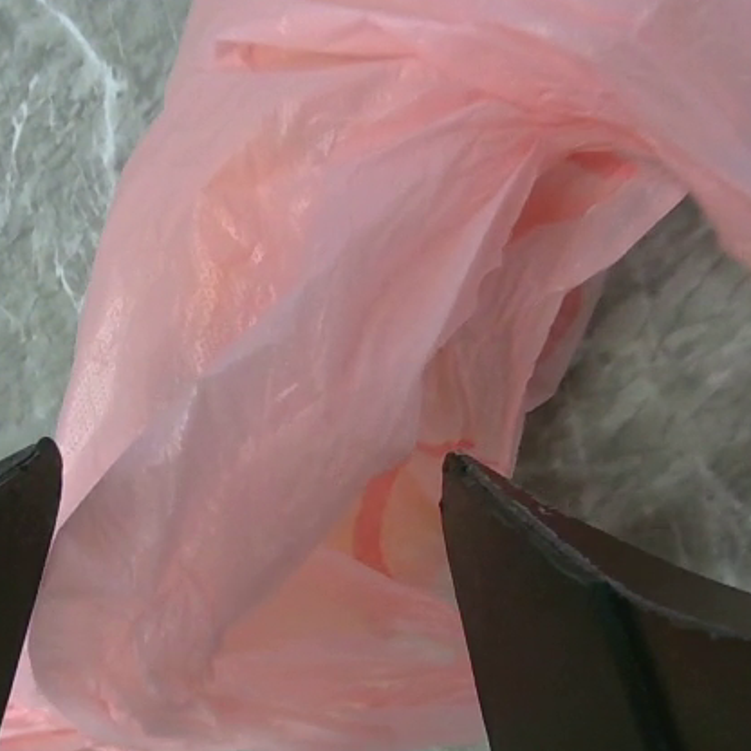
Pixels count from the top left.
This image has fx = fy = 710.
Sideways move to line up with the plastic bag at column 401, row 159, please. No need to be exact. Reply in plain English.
Maybe 33mm right.
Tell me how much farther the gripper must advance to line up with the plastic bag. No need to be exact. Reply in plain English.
57mm from the fingertips.
